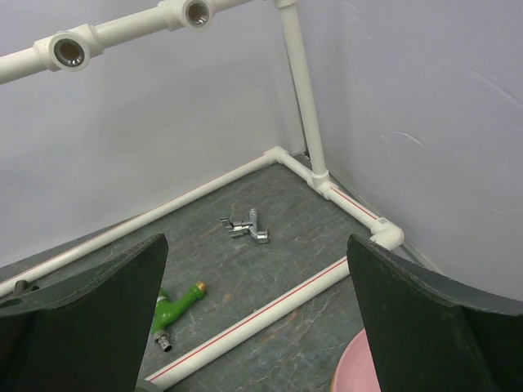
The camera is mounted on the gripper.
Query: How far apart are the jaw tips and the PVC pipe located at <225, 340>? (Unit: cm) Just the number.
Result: 32.8
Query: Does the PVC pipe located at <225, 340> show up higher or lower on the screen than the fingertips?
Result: lower
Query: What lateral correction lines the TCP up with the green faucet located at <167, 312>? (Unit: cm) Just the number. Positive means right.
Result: -13.7
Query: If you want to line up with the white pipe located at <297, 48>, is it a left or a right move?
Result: right
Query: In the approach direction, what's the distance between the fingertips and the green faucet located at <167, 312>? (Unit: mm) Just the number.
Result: 100
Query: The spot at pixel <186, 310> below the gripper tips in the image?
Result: yes
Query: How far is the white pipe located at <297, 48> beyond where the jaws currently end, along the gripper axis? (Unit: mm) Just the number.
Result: 390
